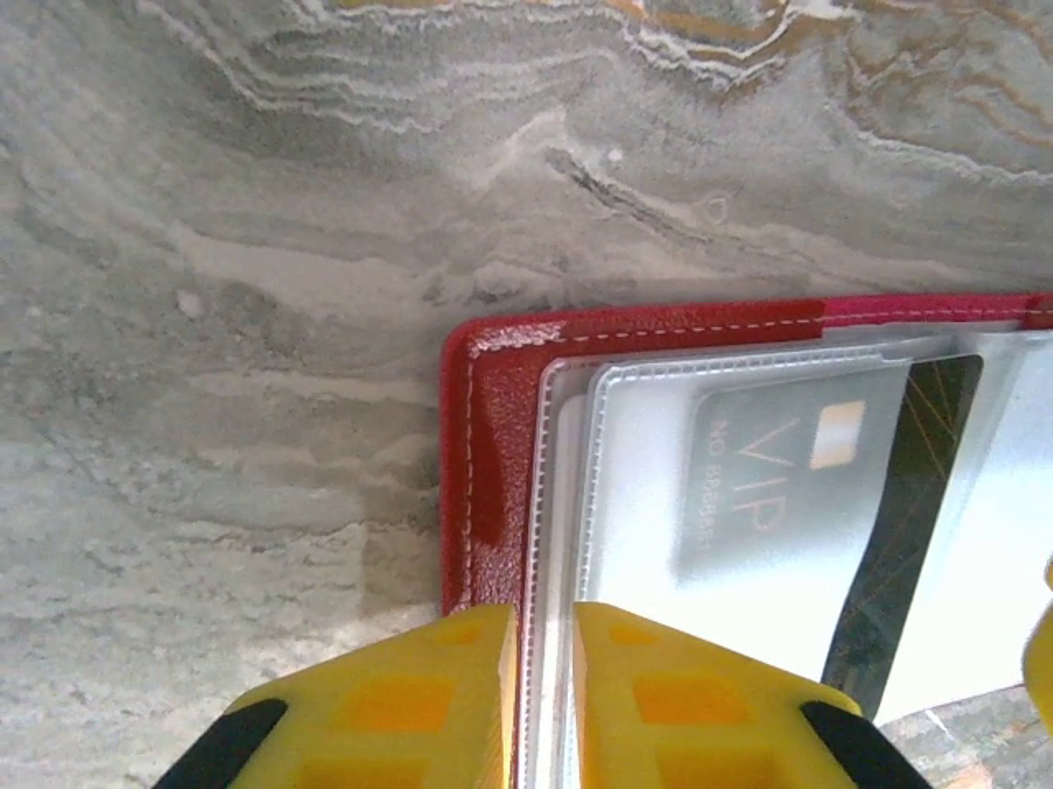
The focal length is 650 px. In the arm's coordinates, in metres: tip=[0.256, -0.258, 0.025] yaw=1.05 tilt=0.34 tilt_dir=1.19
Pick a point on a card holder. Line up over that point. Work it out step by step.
Card holder: pixel (479, 428)
Spot straight below the gripper: (527, 606)
Error right in the image ≈ -0.006 m
Error up in the image ≈ 0.031 m
Image right, in the arm's axes = (cos(yaw), sin(yaw)) = (cos(1.05), sin(1.05)) = (0.498, 0.867)
Image up, in the arm's axes = (-sin(yaw), cos(yaw)) = (-0.867, 0.498)
Move = error right × image right + error up × image up = -0.006 × (0.498, 0.867) + 0.031 × (-0.867, 0.498) = (-0.030, 0.010) m
Goal = tip + move = (0.256, -0.258) + (-0.030, 0.010) = (0.226, -0.248) m
Distance to move = √((-0.030)² + 0.010²) = 0.032 m
Lined up already (within 0.02 m)? 0.032 ≥ 0.02, so no
